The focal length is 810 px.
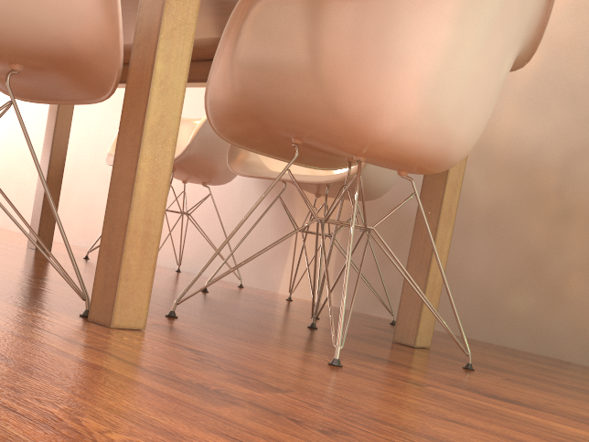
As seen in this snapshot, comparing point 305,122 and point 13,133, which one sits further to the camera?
point 13,133

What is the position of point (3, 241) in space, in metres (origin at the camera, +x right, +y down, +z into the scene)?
(-1.33, 0.09, 3.72)

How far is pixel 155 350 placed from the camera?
4.14 feet

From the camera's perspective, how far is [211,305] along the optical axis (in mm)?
2286

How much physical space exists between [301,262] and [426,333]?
138 cm

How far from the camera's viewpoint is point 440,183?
213 cm

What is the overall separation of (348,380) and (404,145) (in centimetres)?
53

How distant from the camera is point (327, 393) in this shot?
1145mm

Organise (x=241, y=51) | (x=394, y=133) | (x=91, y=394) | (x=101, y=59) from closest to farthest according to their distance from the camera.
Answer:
(x=91, y=394)
(x=101, y=59)
(x=394, y=133)
(x=241, y=51)

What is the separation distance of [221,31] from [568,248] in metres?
1.31

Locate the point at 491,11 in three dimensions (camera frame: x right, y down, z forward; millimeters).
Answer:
(378, -398, 1595)

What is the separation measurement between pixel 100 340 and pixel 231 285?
89.1 inches

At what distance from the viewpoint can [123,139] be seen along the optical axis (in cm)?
146

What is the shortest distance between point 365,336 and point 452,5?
0.95 meters

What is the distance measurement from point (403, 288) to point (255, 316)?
0.41 meters

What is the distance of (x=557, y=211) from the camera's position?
2.72m

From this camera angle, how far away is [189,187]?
4057mm

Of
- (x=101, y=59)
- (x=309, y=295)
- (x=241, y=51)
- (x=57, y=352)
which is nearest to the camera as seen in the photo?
(x=57, y=352)

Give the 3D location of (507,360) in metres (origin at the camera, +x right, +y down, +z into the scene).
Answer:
(0.60, 0.39, 2.24)

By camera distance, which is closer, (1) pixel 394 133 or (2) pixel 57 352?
(2) pixel 57 352

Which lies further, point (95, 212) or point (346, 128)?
point (95, 212)

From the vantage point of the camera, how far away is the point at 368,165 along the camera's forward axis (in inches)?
99.1

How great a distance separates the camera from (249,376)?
1.17 meters
